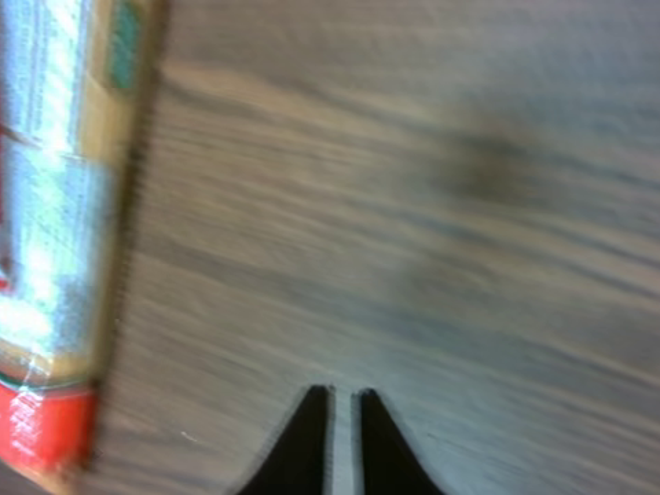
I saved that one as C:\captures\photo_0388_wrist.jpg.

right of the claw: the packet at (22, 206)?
no
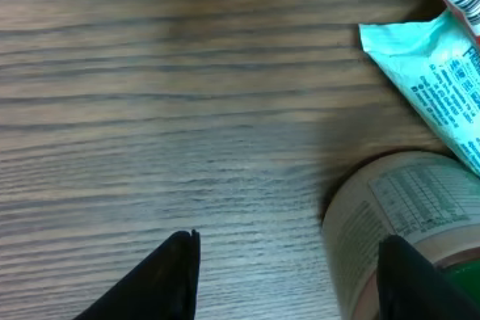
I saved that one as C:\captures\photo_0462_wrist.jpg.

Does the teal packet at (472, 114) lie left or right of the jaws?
right
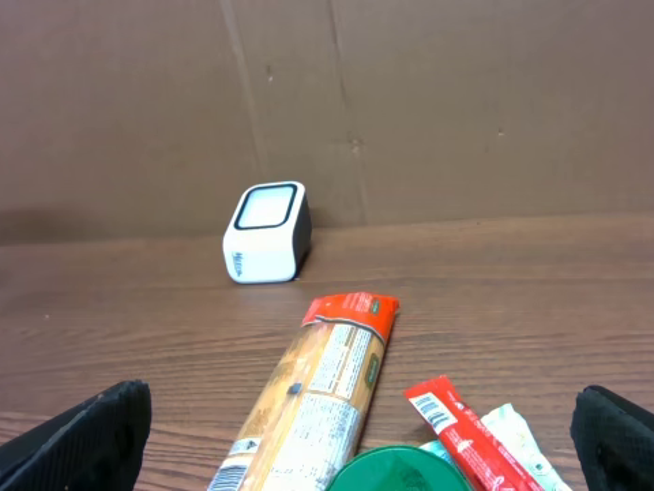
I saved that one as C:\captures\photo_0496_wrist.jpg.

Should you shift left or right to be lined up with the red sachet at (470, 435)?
right
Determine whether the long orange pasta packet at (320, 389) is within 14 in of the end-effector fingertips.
yes
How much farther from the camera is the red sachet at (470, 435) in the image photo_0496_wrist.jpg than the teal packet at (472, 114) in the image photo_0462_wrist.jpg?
4.7 in
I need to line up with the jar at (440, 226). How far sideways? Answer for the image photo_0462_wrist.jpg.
1.6 in right
